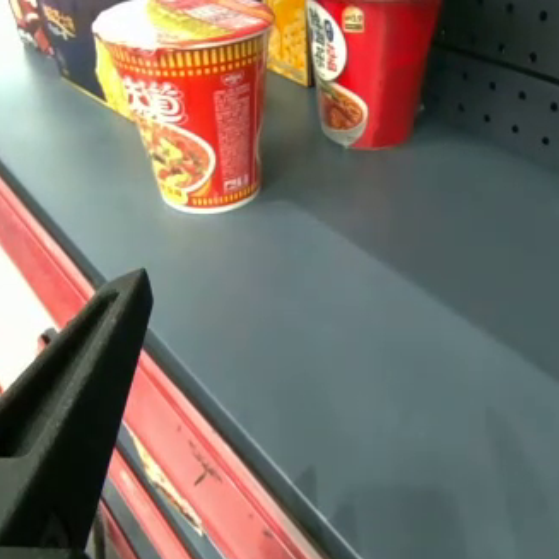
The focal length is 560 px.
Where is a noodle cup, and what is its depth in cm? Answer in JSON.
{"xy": [371, 35], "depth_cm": 36.6}
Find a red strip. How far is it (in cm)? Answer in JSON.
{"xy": [260, 541], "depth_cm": 23.0}
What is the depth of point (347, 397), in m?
0.26
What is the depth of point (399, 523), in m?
0.21
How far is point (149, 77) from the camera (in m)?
0.30
